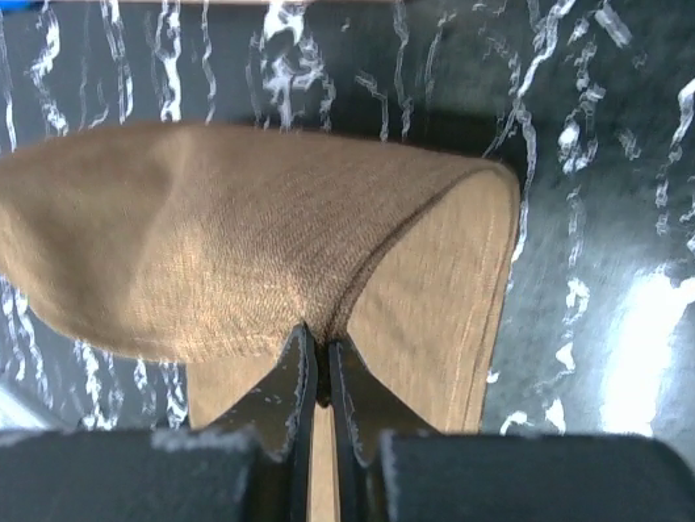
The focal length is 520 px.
- How far back from the lens is point column 289, row 49? [mm] Roughly is fine. Number only.
= 295
- Judging by depth only, is point column 273, row 378 nearer to the viewer than point column 555, row 97?
= yes
- Tell me the distance from the viewpoint to point column 477, row 154. [mm] Roughly is fine. Number only.
= 253
- Which is closer: point column 227, row 241, point column 624, row 379?
= point column 227, row 241
- What distance separates point column 375, row 257 from the camera? [mm] Roughly is fine. Number only.
= 148
